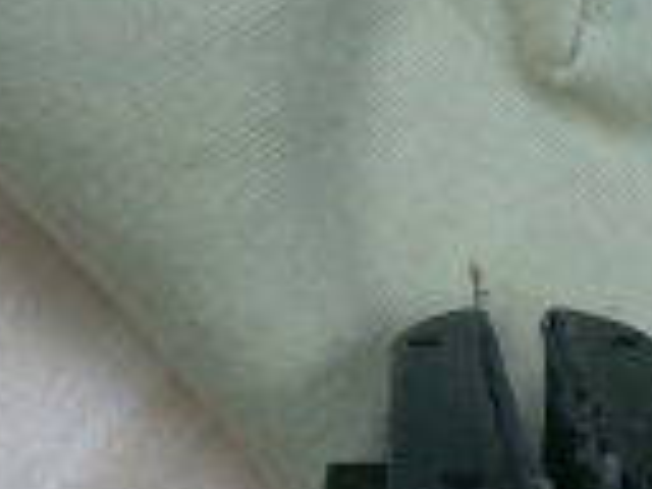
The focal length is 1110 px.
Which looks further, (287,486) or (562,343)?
(287,486)

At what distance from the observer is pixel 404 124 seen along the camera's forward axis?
0.339 feet

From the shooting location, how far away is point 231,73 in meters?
0.094

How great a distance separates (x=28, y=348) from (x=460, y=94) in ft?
0.169

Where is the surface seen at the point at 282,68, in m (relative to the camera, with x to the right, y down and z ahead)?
(-0.003, -0.015, 0.096)

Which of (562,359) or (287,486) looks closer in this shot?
(562,359)

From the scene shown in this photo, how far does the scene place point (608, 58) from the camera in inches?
4.33

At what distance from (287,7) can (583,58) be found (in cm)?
3.1

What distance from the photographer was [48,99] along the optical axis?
0.091 meters

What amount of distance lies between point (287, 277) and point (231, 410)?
0.047 feet

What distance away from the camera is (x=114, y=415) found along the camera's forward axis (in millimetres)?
116

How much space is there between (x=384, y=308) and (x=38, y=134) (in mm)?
32

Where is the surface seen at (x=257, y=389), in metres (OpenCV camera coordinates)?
(-0.006, 0.012, 0.094)

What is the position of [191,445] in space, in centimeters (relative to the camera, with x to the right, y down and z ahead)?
(-1.4, 2.1, 11.6)

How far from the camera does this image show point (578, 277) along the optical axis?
0.347 ft

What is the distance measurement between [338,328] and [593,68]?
0.038m

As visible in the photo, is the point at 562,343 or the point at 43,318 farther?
the point at 43,318

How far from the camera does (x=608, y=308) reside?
106 mm

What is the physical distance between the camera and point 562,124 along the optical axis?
0.109m

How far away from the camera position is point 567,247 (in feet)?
0.349

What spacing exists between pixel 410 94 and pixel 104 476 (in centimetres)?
4.9
